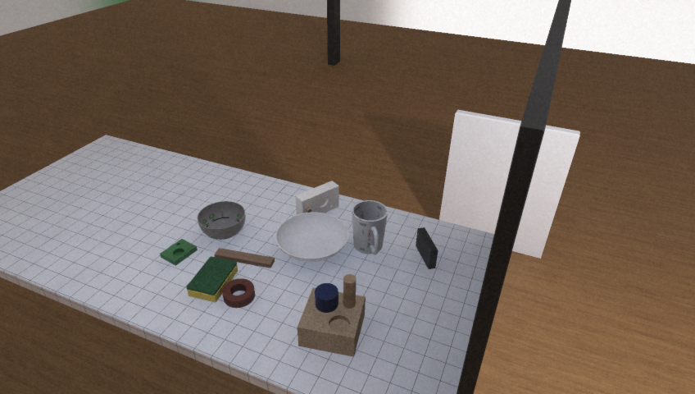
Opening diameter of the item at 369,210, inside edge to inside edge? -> 7.3 centimetres
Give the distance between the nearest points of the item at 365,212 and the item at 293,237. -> 1.0 centimetres
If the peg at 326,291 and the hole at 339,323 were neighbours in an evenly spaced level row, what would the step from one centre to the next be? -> 5.3 centimetres
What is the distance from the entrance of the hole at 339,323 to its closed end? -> 1.0 centimetres
